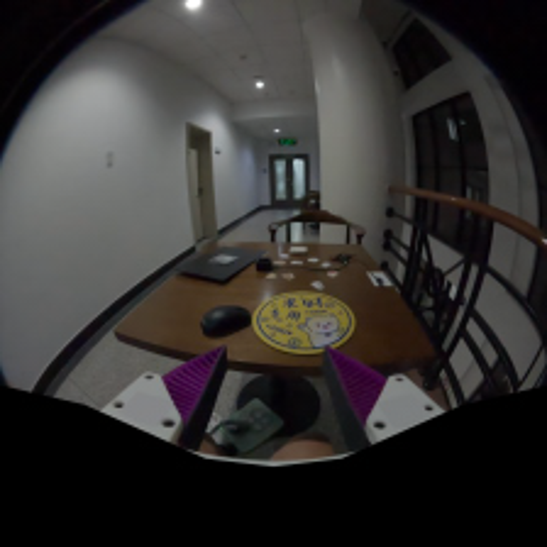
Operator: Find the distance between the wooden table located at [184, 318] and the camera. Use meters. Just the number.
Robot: 0.46
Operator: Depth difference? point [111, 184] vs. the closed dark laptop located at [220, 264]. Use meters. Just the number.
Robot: 0.69
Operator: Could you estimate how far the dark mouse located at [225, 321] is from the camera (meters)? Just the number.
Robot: 0.42
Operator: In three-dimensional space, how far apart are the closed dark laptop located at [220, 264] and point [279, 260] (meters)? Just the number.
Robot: 0.21
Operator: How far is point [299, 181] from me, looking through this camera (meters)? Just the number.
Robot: 6.87
